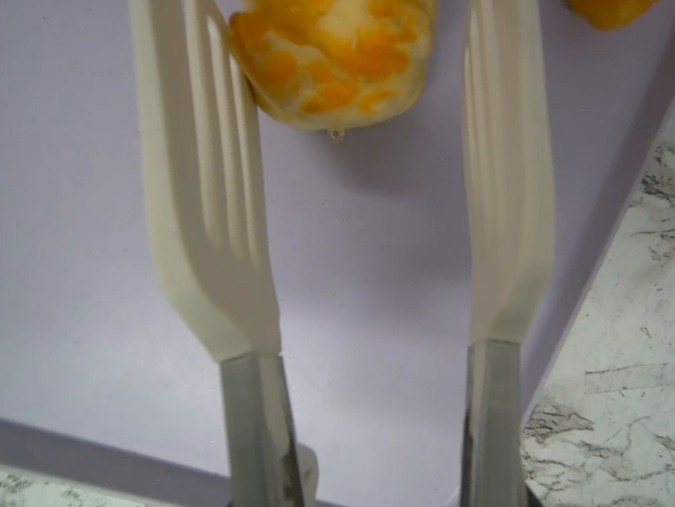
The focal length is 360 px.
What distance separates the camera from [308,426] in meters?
0.162

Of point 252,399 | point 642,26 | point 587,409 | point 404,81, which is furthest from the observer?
point 587,409

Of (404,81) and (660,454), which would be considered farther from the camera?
(660,454)

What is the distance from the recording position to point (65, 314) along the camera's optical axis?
15.2 centimetres

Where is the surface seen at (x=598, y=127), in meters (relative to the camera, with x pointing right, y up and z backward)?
(0.112, 0.051, -0.142)

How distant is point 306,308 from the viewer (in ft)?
0.502

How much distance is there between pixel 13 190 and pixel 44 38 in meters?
0.049

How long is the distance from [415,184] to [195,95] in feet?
0.297

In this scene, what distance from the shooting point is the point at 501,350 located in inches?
2.66

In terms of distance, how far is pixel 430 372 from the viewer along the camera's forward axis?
6.24 inches

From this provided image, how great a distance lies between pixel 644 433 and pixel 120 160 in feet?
0.890

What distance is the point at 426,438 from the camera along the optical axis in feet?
0.538

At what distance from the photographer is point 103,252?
0.148 meters

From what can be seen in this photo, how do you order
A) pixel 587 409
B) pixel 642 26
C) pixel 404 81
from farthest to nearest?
pixel 587 409
pixel 642 26
pixel 404 81

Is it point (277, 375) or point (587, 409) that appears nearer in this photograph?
point (277, 375)

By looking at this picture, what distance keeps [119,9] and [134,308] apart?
0.098 meters

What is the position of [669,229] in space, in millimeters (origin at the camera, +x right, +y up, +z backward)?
(159, 11, -153)

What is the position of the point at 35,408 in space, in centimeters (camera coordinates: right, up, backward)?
(-11.6, -5.7, -15.9)

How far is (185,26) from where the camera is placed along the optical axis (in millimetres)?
79

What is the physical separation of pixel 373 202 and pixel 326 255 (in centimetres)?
2.8

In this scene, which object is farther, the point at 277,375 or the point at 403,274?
the point at 403,274

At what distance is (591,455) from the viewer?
171 mm

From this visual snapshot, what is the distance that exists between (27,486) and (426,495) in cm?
17.2
